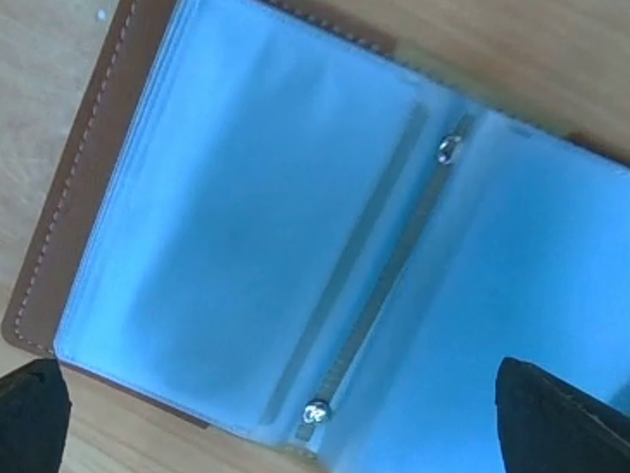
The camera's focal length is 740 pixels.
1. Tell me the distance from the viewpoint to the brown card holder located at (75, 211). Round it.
18 centimetres.
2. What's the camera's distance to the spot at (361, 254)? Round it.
17 centimetres.
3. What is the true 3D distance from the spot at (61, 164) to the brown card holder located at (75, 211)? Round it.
1 centimetre.
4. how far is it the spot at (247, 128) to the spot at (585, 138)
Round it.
8 centimetres.
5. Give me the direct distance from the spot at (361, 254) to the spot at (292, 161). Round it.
3 centimetres.
